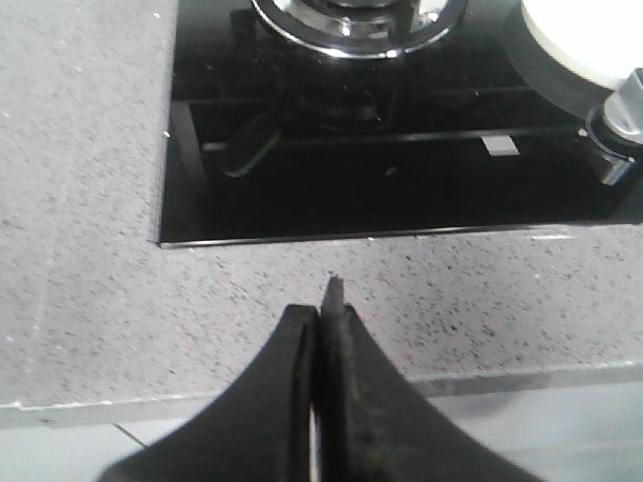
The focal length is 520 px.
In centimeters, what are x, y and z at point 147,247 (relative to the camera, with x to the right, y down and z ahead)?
(-10.2, 0.4, 30.9)

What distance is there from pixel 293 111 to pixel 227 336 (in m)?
0.164

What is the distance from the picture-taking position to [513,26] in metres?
0.414

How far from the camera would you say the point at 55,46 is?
391 mm

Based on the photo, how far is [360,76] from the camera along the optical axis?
0.380 m

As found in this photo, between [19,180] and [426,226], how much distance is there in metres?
0.254

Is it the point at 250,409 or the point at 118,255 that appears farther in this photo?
the point at 118,255

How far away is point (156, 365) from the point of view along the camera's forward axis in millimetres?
274

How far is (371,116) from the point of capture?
0.362 metres

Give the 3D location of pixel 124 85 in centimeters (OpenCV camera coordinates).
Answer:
(-14.0, -11.1, 37.4)

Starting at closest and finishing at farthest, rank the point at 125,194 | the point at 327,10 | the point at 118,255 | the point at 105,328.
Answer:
the point at 105,328
the point at 118,255
the point at 125,194
the point at 327,10

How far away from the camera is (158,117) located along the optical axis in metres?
0.360

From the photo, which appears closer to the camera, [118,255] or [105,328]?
[105,328]

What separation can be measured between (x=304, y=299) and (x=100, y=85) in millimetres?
220

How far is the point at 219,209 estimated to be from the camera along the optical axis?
320 millimetres

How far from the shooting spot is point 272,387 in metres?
0.084

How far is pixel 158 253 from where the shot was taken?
0.307m

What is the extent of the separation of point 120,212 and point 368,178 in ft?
0.508

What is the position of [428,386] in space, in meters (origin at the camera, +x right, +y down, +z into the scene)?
(0.056, 0.076, 0.277)

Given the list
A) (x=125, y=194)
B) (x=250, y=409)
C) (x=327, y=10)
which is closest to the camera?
(x=250, y=409)

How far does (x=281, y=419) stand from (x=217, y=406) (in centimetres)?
1.1

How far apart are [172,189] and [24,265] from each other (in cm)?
9.2

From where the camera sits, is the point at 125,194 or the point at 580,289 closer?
the point at 580,289
